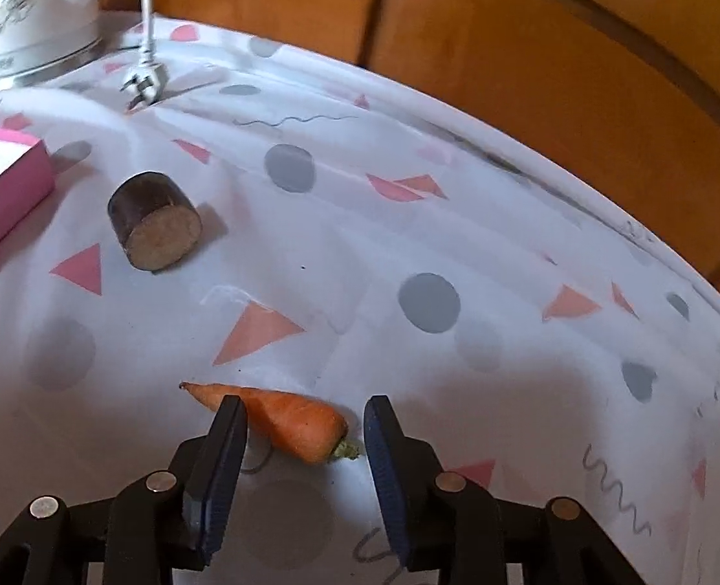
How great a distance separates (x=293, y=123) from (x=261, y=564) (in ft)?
0.822

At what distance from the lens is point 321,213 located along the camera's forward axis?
0.199 metres

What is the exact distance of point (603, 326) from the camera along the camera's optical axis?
0.600ft

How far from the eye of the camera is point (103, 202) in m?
0.164

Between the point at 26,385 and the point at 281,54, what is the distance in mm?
296

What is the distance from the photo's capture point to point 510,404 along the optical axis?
16.3cm

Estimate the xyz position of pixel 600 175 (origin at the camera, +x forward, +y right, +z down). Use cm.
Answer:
(27.9, 20.4, -9.7)

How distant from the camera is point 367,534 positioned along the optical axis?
0.374 feet

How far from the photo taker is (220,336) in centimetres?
14.3

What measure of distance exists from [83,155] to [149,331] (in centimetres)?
13.0

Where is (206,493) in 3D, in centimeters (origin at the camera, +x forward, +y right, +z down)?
(6.9, -3.0, 4.1)

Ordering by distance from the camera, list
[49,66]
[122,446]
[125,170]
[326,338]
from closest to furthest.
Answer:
[122,446] → [326,338] → [125,170] → [49,66]

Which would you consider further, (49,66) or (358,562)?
(49,66)

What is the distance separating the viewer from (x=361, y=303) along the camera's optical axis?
0.174m

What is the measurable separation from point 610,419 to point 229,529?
185mm

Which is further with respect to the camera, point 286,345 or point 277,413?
point 286,345

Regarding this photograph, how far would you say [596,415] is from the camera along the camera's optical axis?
17.1cm

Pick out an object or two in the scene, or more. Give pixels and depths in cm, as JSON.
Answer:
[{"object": "bench", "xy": [442, 235], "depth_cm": 19.4}, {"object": "carrot", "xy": [277, 418], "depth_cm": 11.6}, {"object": "dark cut cylinder", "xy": [155, 230], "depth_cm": 13.8}]
